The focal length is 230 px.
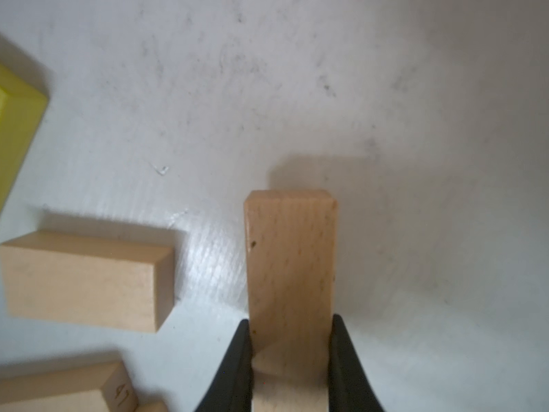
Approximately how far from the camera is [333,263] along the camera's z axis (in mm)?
77

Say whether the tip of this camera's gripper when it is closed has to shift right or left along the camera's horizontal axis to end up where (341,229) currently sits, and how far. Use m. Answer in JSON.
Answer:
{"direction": "right", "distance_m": 0.026}

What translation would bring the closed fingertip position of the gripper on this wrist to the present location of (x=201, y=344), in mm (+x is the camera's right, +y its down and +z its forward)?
(-37, 12, 15)

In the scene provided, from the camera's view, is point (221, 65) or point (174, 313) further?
point (174, 313)

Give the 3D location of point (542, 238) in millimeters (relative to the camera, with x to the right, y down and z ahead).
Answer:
(118, 13, 99)

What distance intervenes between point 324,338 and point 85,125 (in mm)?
114

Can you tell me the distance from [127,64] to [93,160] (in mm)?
36

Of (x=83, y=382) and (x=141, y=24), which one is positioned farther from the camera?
(x=83, y=382)

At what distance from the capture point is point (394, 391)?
118mm

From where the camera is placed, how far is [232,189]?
94mm

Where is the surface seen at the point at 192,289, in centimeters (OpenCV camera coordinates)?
(-3.6, 3.5, 10.5)

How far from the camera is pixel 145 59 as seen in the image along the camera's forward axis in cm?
8.3

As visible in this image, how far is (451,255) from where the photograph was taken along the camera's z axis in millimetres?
101

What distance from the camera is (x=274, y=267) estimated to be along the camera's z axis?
7.7cm

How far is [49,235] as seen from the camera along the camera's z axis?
0.311ft

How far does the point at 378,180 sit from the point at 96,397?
0.477 ft

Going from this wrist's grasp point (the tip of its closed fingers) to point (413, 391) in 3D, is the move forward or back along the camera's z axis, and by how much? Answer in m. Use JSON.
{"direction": "forward", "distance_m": 0.022}

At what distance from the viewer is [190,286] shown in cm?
10.4

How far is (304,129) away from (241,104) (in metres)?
0.026

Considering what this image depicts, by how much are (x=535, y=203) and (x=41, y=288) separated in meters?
0.202

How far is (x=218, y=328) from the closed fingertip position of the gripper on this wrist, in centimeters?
3.2

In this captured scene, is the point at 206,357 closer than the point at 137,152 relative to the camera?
No

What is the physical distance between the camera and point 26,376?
0.113 metres

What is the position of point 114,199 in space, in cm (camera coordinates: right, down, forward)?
(-6.4, -0.3, 9.4)

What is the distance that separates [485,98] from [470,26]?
2.5 cm
